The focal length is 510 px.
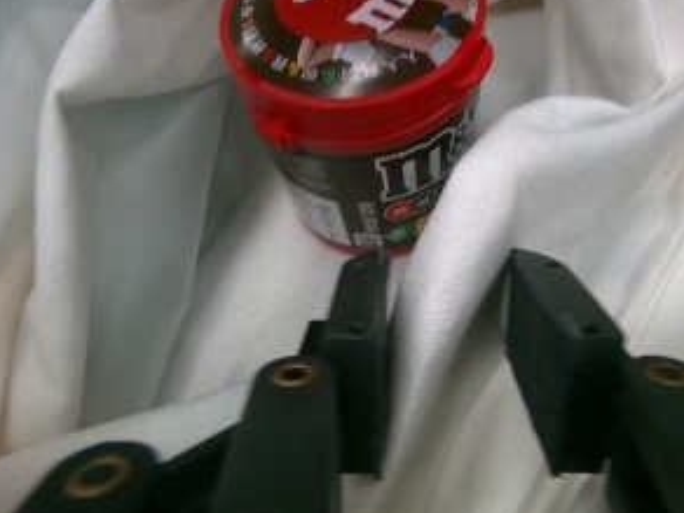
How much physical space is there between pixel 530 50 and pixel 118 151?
0.156 meters

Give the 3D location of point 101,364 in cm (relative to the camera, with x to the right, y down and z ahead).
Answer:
(-6.6, 3.0, 14.7)

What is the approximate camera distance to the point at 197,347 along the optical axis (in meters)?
0.164

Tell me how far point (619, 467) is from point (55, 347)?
121mm

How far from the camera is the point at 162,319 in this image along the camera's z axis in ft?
0.534

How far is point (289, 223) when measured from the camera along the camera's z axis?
184 mm

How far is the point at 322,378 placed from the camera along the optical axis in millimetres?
69

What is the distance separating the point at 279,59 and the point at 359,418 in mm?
80

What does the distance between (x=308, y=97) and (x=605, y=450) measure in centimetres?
8.8

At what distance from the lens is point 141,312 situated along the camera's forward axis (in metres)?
0.158

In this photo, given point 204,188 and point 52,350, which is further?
point 204,188

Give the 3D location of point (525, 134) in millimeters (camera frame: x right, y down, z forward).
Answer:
(34, -22, 90)

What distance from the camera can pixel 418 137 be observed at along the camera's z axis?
0.394ft

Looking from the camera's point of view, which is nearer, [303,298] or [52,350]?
[52,350]

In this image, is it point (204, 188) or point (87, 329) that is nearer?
point (87, 329)

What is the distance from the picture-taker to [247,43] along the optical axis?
120mm

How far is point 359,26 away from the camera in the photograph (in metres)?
0.114

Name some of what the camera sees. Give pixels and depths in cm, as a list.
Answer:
- red lid (361, 55): 11.1 cm
